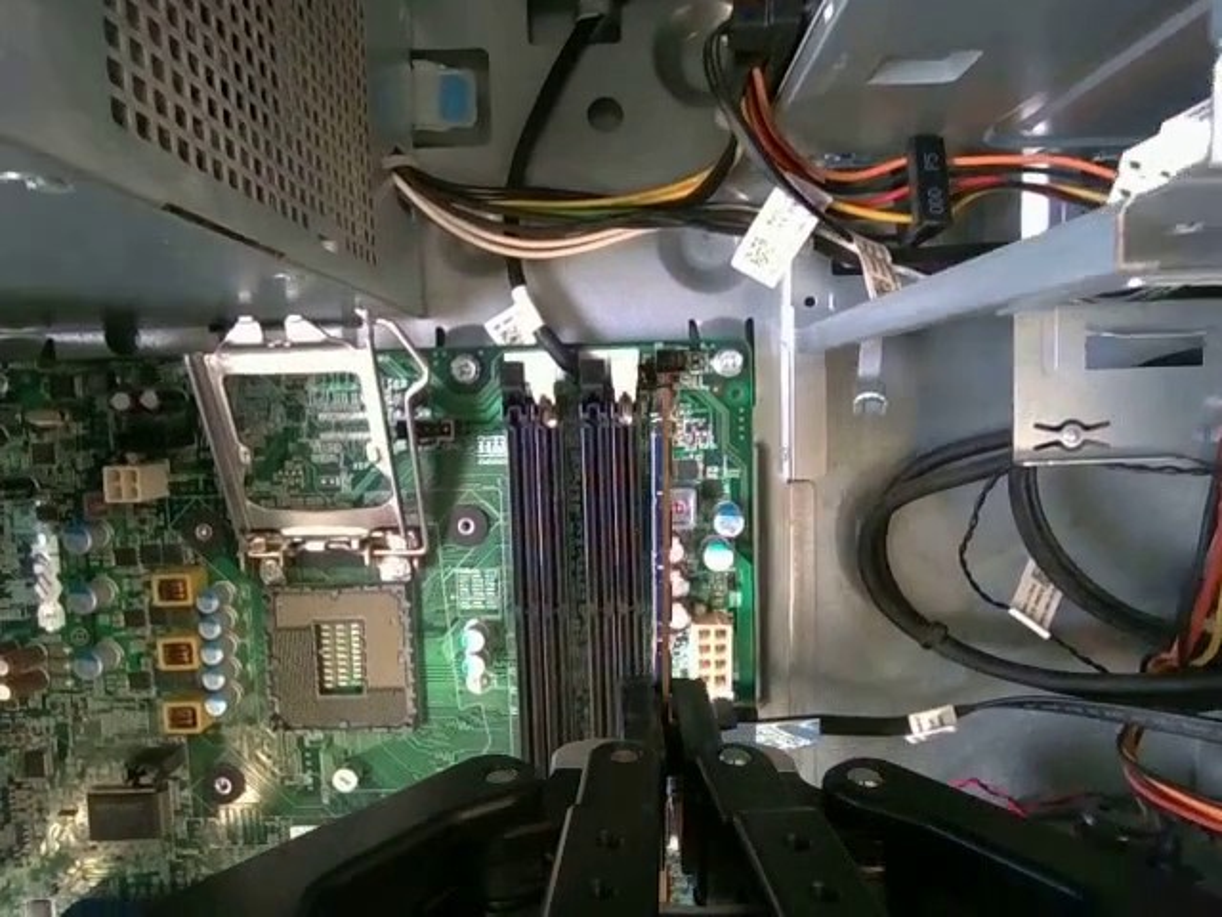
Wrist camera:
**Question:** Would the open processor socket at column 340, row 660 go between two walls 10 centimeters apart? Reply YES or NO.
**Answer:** YES

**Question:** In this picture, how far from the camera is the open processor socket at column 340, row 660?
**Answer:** 21.5 centimeters

